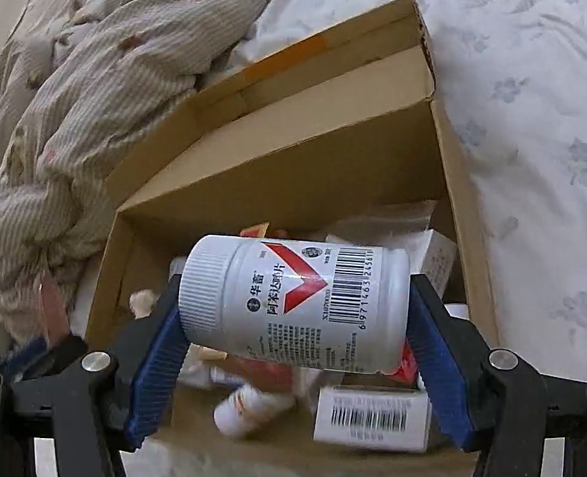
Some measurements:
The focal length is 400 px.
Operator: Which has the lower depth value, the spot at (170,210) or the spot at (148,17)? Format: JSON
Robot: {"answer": "spot at (170,210)"}
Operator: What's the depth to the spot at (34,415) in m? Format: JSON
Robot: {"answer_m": 0.064}
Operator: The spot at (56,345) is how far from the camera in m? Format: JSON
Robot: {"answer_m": 0.196}
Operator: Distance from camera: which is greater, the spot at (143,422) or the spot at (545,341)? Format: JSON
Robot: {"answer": "spot at (545,341)"}
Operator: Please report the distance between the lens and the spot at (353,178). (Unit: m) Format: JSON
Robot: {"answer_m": 0.263}
